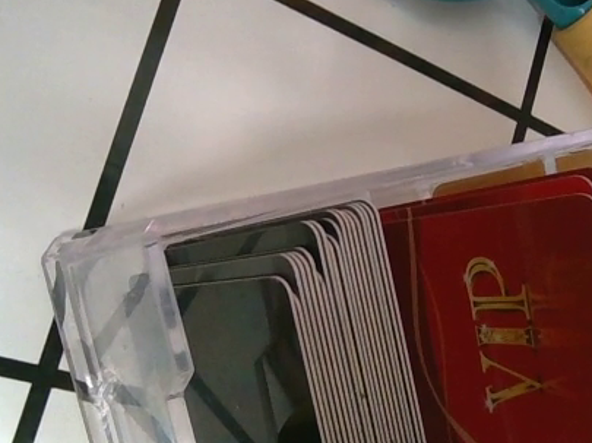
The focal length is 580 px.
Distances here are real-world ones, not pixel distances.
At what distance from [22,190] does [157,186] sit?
0.027 metres

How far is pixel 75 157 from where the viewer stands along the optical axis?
0.416ft

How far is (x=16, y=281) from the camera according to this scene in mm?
122

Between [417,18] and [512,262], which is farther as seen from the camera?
[417,18]

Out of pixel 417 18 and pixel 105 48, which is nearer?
pixel 105 48

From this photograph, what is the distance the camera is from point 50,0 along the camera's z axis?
0.128m

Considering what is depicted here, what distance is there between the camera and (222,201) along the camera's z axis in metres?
0.136

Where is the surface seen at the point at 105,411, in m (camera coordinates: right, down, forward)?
(-0.041, 0.041, 0.125)

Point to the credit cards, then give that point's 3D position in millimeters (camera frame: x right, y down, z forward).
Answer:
[524, 338], at (38, 19, 92)

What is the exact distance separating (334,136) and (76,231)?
0.210 ft

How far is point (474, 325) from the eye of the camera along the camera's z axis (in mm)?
97

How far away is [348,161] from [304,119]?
0.015 metres

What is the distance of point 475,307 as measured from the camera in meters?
0.097

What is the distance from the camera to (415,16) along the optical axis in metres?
0.156

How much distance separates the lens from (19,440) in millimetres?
119

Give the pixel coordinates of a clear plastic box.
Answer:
(114, 294)

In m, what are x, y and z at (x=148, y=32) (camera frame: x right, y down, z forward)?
(-0.032, -0.042, 0.134)

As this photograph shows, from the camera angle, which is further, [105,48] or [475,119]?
[475,119]

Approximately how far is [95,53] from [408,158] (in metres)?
0.078
